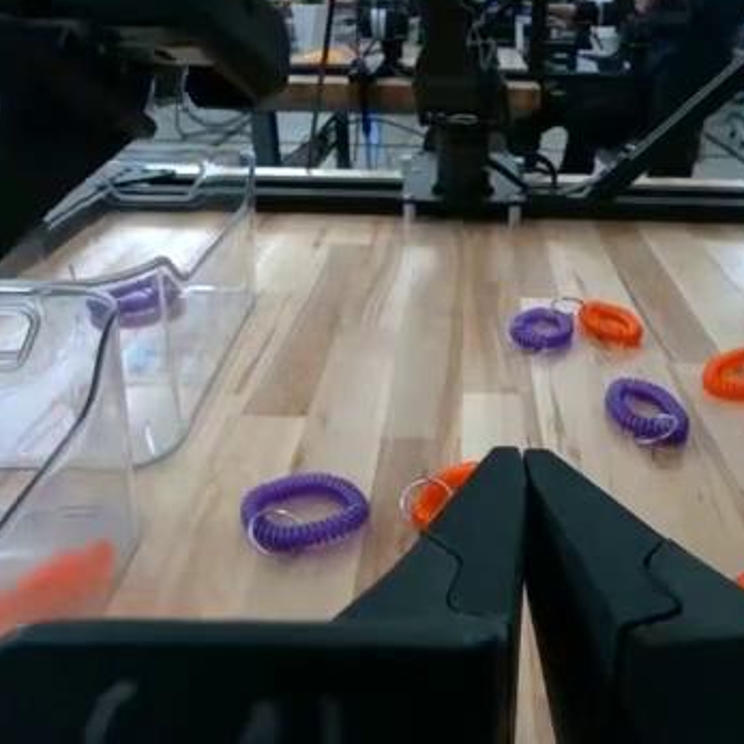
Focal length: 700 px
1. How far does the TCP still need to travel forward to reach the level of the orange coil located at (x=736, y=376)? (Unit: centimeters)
30.5 centimeters.
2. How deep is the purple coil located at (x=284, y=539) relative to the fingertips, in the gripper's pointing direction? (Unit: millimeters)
154 millimeters forward.
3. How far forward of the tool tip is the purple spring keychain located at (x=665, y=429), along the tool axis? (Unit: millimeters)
Around 244 millimeters to go.
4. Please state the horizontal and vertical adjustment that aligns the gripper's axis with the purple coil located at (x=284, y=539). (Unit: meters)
To line the gripper up with the purple coil located at (x=284, y=539) in its own frame, it should move 0.089 meters to the left and 0.114 meters down.
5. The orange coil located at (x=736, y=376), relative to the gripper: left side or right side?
Right, I think.
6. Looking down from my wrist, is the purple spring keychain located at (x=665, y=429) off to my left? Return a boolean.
False
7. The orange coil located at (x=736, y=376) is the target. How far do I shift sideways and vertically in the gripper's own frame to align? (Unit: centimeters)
Aligning the claw with the orange coil located at (x=736, y=376) in the gripper's own frame takes 15.4 centimeters to the right and 9.7 centimeters down.
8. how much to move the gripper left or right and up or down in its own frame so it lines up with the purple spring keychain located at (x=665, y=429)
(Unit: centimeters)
It's 9.5 centimeters to the right and 10.5 centimeters down in the gripper's frame.
